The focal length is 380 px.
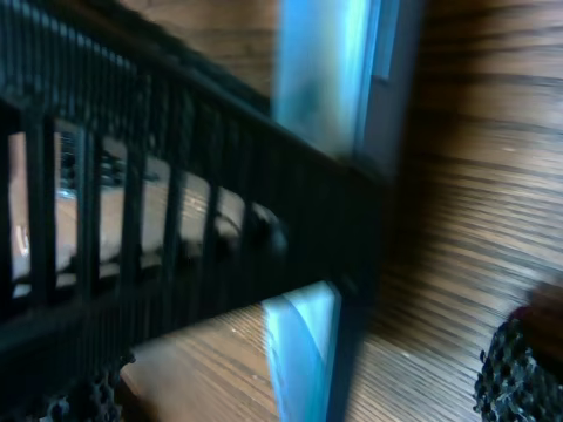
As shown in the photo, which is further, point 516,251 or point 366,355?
point 366,355

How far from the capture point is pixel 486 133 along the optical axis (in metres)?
0.085

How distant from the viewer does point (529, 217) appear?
0.272 feet

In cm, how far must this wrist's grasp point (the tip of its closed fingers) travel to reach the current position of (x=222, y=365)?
15.8

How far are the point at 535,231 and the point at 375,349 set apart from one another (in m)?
0.070

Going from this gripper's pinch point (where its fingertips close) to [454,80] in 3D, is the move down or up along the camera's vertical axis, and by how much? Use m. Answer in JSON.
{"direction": "up", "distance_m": 0.065}

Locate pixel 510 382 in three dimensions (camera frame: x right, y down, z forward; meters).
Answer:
(0.051, 0.039, 0.082)

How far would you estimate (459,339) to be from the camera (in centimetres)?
10.5

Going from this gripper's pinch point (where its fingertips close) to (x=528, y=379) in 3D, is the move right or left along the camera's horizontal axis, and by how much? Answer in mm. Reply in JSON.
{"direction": "right", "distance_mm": 46}

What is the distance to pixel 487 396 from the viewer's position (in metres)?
0.093

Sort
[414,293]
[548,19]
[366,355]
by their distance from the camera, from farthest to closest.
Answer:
[366,355] → [414,293] → [548,19]

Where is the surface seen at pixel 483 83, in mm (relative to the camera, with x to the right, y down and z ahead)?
(46, -29, 83)

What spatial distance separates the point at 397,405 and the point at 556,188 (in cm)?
9.2

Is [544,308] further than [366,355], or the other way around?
[366,355]

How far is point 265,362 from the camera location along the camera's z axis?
19.3 cm

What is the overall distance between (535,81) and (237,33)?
105mm

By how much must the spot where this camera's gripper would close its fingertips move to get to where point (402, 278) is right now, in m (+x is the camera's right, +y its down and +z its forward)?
(0.032, -0.014, 0.020)

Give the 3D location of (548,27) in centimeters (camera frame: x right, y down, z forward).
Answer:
(5.3, -3.6, 7.1)

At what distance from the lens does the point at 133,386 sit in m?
0.447

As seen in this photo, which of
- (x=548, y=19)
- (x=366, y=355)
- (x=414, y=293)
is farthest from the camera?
(x=366, y=355)

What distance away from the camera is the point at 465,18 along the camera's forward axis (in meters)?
0.082

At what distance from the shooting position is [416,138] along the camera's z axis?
3.90 inches

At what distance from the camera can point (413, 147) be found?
10.0cm

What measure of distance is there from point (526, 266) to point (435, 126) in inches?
1.59

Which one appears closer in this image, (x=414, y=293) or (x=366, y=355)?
(x=414, y=293)

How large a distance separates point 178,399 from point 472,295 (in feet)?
0.961

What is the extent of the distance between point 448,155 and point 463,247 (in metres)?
0.025
